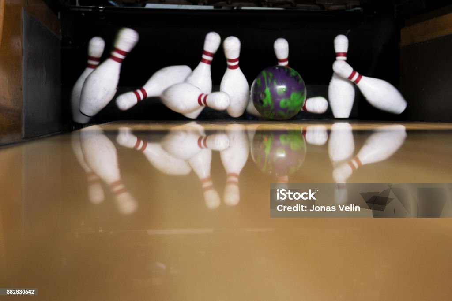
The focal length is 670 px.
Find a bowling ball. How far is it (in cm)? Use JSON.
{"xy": [278, 92], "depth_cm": 251.5}
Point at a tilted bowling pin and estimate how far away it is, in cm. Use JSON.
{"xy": [106, 75], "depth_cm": 269.8}
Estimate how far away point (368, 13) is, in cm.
295.9
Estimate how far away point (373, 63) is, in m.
3.044
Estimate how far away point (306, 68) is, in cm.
302.6
